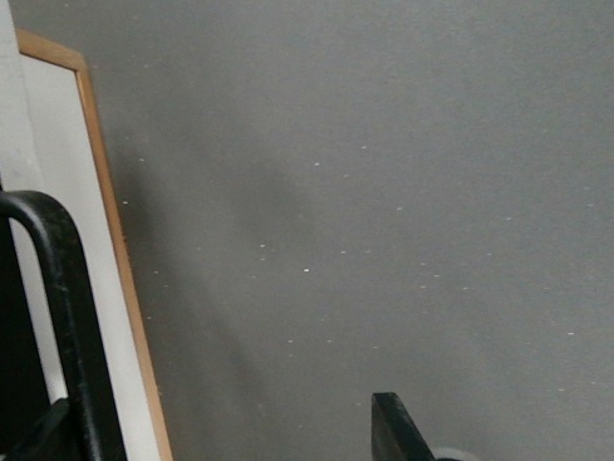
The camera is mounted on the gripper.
**How much should the end effector move right or left, up or down, and forward or back to get to the black bar handle at column 72, row 351 (centimetres)? Count right and up and forward as positive.**
-4.0, 3.7, -3.3

